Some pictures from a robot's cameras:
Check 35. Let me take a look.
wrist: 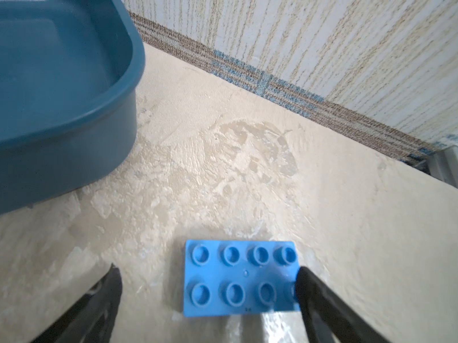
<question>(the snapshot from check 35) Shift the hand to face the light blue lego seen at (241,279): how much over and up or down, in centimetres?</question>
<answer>Just 1.8 centimeters right and 0.6 centimeters down.</answer>
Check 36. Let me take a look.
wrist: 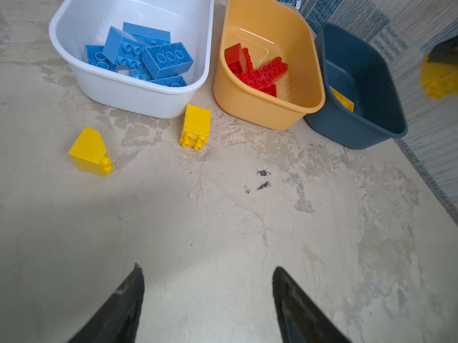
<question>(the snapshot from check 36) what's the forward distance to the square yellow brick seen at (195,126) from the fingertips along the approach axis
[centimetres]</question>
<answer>16.6 centimeters from the fingertips.</answer>
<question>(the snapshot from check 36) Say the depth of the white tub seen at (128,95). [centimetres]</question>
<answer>The camera is 21.0 centimeters from the white tub seen at (128,95).</answer>
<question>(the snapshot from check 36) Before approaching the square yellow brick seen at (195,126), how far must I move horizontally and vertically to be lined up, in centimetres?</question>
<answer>Approximately 1.3 centimeters left and 2.3 centimeters up.</answer>
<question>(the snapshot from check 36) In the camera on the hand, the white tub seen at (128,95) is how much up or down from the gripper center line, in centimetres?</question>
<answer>Target offset 5.8 centimeters up.</answer>
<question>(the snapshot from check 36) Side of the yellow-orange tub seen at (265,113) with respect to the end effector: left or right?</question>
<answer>For the yellow-orange tub seen at (265,113), it's right.</answer>
